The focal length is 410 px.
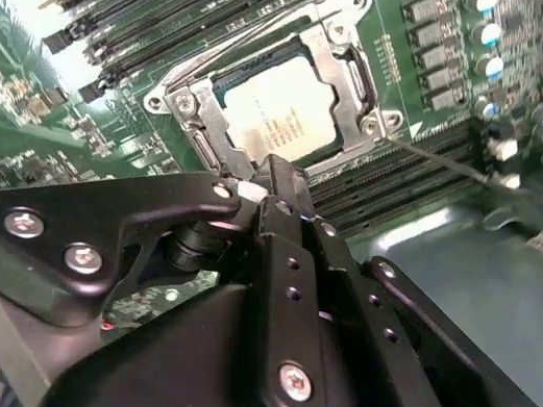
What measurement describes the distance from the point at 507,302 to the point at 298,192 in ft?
0.352

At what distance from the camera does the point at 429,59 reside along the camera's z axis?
0.581 ft

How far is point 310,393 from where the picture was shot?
2.43 inches

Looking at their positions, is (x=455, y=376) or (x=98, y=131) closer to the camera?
(x=455, y=376)

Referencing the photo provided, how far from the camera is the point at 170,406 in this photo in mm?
57

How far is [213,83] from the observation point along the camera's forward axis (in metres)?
0.173

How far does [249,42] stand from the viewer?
0.168 metres

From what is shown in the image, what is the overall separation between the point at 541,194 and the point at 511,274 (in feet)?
0.172

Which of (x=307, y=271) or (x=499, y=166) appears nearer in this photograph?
(x=307, y=271)

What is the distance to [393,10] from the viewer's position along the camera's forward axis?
170mm

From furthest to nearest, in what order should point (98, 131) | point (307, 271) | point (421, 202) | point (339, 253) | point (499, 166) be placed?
point (421, 202) > point (499, 166) > point (98, 131) > point (339, 253) > point (307, 271)

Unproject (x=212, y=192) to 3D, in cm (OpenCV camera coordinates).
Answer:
(-1.6, -0.3, 10.9)

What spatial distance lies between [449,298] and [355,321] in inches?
4.81

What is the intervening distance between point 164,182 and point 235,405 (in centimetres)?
5.6

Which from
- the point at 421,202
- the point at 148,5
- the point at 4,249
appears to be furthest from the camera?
the point at 421,202

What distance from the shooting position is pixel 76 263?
0.066 meters

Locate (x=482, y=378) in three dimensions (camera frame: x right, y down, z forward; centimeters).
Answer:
(4.6, 3.8, 9.2)

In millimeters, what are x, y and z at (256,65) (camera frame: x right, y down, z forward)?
(-6, -58, 172)

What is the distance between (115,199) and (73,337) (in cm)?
3.0

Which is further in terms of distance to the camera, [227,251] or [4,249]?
[227,251]

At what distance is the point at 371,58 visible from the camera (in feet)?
0.591

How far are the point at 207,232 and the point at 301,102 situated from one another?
9.4cm

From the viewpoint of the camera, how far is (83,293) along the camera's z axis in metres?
0.063
